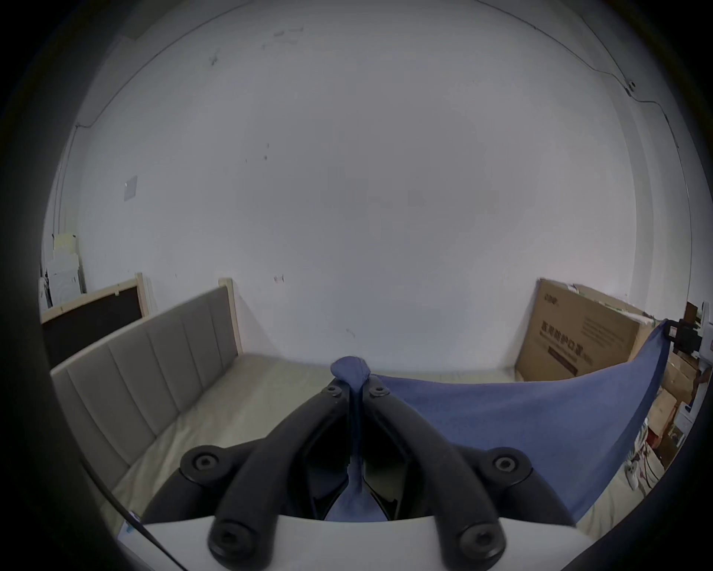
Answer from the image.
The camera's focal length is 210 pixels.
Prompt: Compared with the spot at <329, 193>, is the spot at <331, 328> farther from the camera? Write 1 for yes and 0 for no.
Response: 1

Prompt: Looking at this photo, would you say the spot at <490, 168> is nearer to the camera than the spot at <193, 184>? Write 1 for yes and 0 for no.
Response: 1

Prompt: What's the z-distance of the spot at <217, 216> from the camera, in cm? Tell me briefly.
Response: 84.8 centimetres.

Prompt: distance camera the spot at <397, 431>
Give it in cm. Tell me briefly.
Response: It's about 6.2 centimetres away.

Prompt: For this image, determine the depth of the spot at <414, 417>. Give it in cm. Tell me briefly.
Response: Estimated at 6.8 centimetres.

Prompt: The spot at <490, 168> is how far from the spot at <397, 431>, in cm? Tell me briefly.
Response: ~102.7 centimetres

